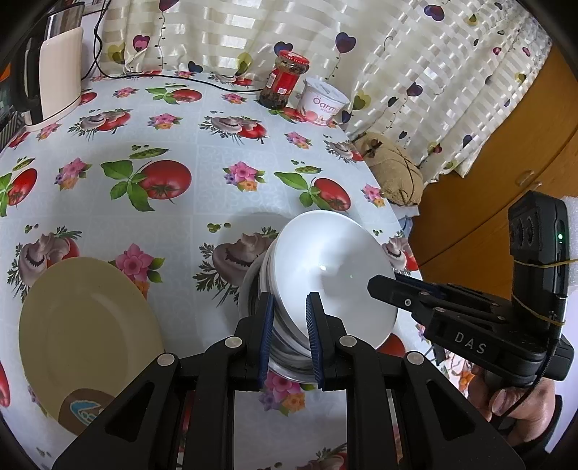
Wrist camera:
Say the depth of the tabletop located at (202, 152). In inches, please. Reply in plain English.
The tabletop located at (202, 152) has a depth from the camera of 10.8 in.

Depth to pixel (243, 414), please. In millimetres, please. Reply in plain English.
From where the picture was taken, pixel (243, 414) is about 147 mm away.

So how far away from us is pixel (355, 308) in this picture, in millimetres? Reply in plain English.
Measured from the camera, pixel (355, 308) is 178 mm away.

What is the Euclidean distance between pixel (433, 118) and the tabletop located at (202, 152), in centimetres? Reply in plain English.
In the real scene, pixel (433, 118) and the tabletop located at (202, 152) are separated by 86.9 cm, point to point.

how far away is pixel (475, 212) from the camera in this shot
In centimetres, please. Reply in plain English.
Seen from the camera, pixel (475, 212) lies at a depth of 68.4 cm.

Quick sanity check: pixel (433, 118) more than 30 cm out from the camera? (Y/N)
Y

